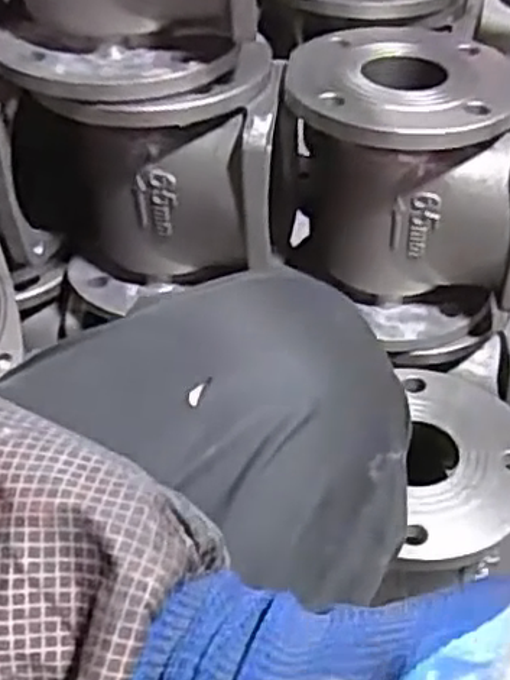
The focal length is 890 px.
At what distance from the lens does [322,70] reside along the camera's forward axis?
2.113ft

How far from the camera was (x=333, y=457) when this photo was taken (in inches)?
12.05

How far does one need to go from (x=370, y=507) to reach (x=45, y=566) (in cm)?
13.2

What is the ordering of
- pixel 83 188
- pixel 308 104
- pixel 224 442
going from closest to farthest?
pixel 224 442 < pixel 308 104 < pixel 83 188

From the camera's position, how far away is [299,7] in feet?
2.407

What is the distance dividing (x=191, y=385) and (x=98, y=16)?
0.393 meters

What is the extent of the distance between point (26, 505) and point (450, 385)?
50.7 cm

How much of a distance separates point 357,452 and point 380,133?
333mm

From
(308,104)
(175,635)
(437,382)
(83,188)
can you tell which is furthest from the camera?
(83,188)

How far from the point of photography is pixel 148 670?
220 millimetres

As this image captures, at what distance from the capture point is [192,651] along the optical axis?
0.221m

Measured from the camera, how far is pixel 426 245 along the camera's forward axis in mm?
664

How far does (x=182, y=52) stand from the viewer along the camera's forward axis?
2.057 ft

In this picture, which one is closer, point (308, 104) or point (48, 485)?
point (48, 485)

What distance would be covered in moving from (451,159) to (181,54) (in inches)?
7.93

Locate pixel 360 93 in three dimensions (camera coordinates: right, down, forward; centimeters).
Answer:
(7.4, -17.1, 61.4)

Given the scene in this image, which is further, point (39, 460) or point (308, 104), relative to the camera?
point (308, 104)

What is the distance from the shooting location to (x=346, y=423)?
306 millimetres

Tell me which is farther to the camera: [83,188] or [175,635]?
[83,188]

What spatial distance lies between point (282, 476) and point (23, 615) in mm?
100

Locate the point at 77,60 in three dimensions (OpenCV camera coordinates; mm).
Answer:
(-119, -190, 626)

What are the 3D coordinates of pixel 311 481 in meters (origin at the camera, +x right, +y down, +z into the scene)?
(0.020, 0.048, 0.303)

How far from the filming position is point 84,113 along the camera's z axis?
615mm
